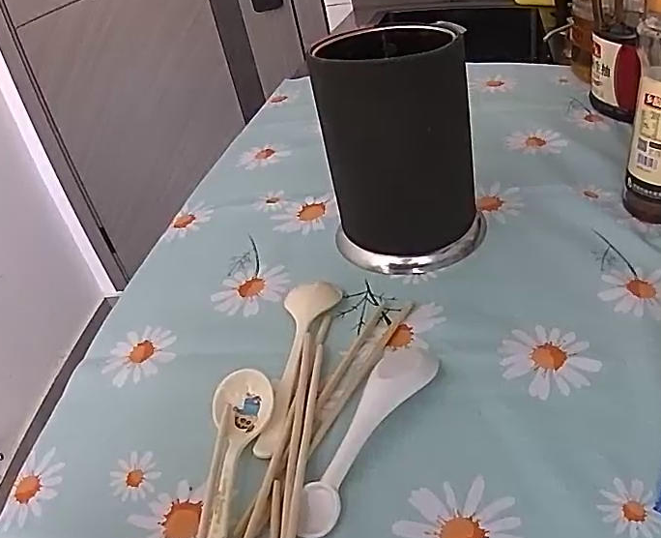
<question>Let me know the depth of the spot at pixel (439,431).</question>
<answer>Around 320 mm.</answer>
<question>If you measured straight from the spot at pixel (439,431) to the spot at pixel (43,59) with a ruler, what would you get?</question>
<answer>Around 1608 mm.</answer>
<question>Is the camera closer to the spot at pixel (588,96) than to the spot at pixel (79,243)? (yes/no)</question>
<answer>Yes.</answer>
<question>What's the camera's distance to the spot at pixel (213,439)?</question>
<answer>Around 350 mm.</answer>
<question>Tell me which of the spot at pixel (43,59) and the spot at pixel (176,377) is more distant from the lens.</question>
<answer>The spot at pixel (43,59).</answer>
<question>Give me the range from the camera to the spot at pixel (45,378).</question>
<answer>Around 1709 mm.</answer>
